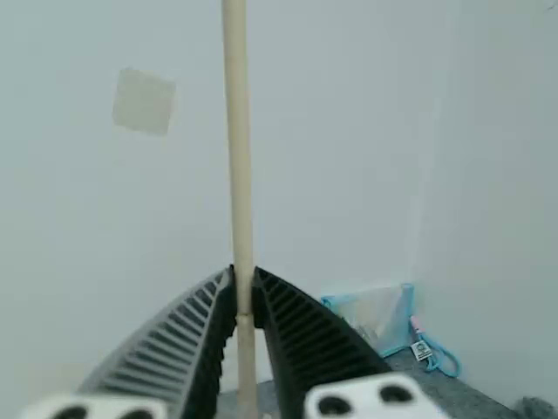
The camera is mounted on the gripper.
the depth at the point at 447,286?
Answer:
That's 656 millimetres.
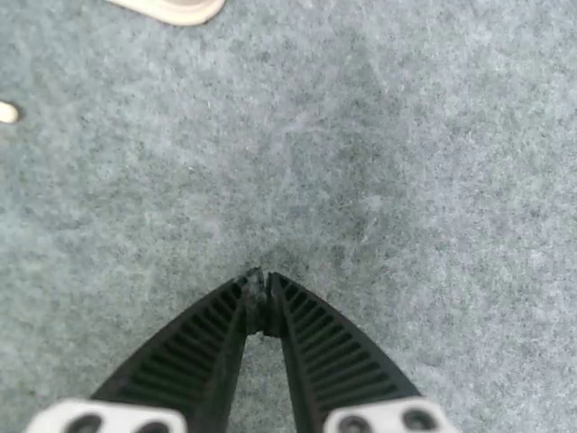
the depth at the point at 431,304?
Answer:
That's 169 millimetres.
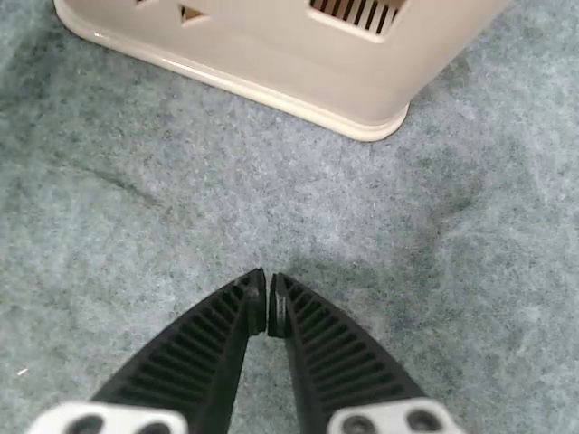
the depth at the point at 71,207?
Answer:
That's 142 millimetres.
